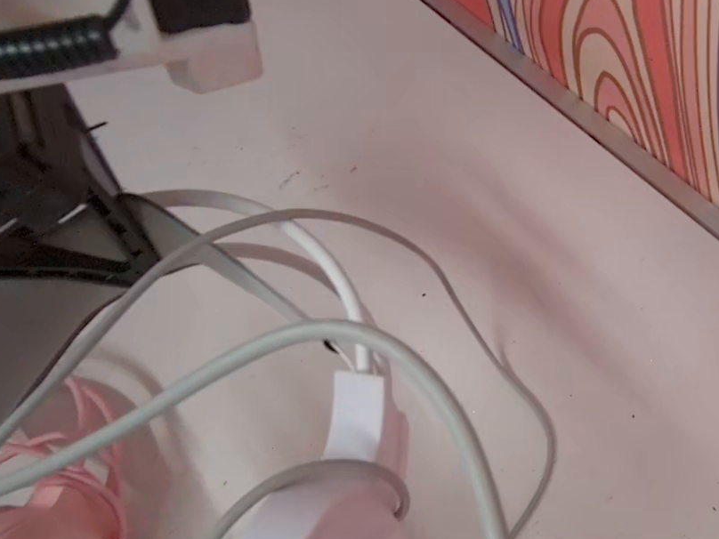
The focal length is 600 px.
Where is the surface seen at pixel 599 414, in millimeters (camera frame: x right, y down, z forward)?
(152, 87, 355)

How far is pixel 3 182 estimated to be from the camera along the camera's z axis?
0.700ft

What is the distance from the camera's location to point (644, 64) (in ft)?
1.472

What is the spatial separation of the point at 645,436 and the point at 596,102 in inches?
11.66

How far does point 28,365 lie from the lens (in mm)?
284

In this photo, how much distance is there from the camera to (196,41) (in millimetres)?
236

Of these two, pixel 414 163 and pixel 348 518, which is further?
pixel 414 163

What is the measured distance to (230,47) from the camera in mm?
241

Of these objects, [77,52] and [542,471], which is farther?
[542,471]

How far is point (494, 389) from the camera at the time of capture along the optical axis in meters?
0.383

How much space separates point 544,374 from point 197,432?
225mm

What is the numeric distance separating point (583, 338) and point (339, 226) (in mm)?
203

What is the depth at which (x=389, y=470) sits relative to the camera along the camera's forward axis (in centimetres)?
20.2

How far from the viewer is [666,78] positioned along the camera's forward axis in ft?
1.428

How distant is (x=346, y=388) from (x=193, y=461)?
0.737 feet

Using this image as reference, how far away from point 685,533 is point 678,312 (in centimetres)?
14.5

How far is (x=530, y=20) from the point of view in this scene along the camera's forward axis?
1.786ft

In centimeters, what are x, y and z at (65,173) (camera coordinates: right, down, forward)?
(-8.7, -2.6, 22.6)

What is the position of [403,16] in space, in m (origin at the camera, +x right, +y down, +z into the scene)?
(0.049, -0.219, 0.606)

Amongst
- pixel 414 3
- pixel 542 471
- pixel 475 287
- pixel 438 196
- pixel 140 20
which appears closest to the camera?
pixel 140 20

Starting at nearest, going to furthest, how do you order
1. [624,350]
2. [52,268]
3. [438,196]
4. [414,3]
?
[52,268], [624,350], [438,196], [414,3]

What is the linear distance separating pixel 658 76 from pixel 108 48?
0.397m

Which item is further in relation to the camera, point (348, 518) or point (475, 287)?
point (475, 287)
